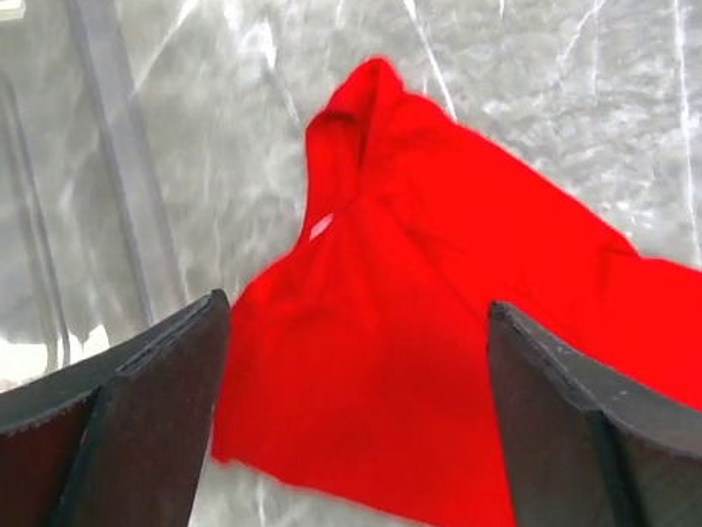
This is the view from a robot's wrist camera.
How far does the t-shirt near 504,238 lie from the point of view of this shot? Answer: Approx. 357 millimeters.
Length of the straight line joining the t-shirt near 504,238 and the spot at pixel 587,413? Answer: Approx. 286 millimeters.
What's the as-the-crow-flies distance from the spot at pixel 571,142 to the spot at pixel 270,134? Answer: Approx. 201 millimeters.
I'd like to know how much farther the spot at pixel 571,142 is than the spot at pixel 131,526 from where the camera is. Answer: Approx. 294 millimeters.
